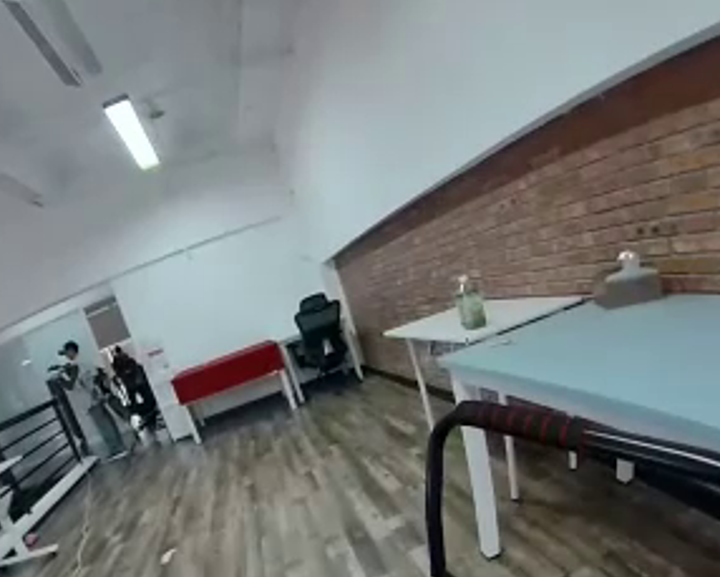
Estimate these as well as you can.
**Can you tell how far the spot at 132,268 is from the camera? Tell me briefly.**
The spot at 132,268 has a depth from the camera of 400.8 centimeters.

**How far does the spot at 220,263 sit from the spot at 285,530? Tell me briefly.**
The spot at 220,263 lies at a distance from the spot at 285,530 of about 341.3 centimeters.

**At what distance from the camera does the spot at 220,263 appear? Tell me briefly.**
The z-distance from the camera to the spot at 220,263 is 433.2 centimeters.

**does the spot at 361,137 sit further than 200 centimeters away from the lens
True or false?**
true

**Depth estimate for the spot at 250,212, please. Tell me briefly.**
The spot at 250,212 has a depth from the camera of 452.2 centimeters.

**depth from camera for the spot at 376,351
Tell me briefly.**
The camera is separated from the spot at 376,351 by 404.4 centimeters.

